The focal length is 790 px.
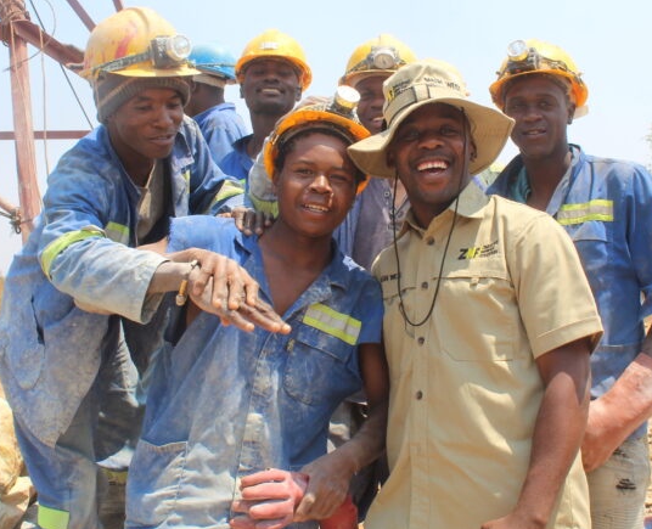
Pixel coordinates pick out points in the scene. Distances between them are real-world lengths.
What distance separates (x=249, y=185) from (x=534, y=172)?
119 centimetres

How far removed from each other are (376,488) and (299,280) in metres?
0.85

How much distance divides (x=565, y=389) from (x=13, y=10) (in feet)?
19.6

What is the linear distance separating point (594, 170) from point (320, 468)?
5.29 feet

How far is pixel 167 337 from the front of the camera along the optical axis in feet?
8.41

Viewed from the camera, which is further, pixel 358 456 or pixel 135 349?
pixel 135 349

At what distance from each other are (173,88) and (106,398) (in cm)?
137

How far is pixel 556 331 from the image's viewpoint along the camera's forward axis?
216cm

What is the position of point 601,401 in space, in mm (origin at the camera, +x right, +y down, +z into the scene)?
(903, 449, 2642)

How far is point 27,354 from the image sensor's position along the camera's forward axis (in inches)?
114

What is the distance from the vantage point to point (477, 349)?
90.1 inches

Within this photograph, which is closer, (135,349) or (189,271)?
(189,271)

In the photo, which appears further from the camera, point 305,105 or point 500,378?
point 305,105

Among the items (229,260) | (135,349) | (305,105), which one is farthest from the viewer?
(135,349)

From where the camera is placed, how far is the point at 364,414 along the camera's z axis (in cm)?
322

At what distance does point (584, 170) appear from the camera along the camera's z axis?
10.2 ft

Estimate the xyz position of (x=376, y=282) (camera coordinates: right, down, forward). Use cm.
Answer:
(17, 6, 267)

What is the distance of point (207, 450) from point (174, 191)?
118 centimetres

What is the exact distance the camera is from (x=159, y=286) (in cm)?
228

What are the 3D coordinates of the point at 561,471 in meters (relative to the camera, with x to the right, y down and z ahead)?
(0.62, 0.54, 2.13)

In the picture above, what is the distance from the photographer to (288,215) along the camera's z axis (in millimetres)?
2580

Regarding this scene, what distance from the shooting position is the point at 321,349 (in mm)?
2496

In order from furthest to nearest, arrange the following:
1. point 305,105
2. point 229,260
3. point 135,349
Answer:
point 135,349 → point 305,105 → point 229,260
